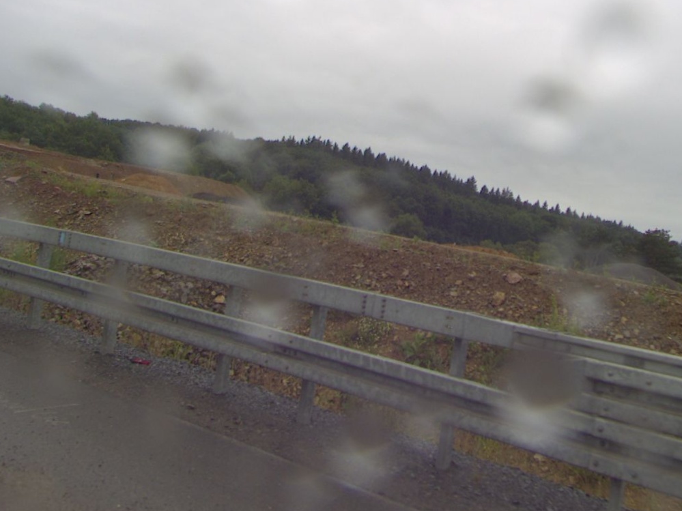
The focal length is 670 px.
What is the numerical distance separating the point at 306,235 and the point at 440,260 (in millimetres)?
3957

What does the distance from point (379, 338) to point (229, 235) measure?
6.19 metres

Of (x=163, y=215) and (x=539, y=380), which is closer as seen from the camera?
(x=539, y=380)

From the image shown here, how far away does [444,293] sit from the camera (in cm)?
1272

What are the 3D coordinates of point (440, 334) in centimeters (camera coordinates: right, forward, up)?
(72, 477, -54)

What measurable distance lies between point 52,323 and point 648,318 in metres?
9.68

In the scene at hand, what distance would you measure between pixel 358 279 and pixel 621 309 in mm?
4976

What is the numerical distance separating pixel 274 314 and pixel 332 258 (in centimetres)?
196

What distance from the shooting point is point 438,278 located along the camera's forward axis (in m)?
13.0

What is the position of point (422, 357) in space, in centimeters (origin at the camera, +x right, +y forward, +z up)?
(141, 1136, -166)

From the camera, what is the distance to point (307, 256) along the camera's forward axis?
14788 mm

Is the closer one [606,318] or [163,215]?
[606,318]

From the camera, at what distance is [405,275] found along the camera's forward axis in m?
13.3

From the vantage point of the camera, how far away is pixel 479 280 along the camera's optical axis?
1272cm

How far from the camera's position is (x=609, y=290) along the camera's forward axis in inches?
469

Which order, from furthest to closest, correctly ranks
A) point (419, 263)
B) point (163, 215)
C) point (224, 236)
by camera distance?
point (163, 215) > point (224, 236) > point (419, 263)

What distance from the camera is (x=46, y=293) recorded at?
7203 millimetres

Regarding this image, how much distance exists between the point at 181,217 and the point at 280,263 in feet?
13.4

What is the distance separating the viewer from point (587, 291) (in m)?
12.0

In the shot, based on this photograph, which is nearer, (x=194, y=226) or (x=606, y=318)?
(x=606, y=318)

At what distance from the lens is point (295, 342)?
40.4 feet

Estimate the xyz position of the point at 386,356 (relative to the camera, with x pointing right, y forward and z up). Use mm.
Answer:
(798, 11572, -1668)

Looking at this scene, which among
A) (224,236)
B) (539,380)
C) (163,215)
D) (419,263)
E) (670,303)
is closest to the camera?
(539,380)
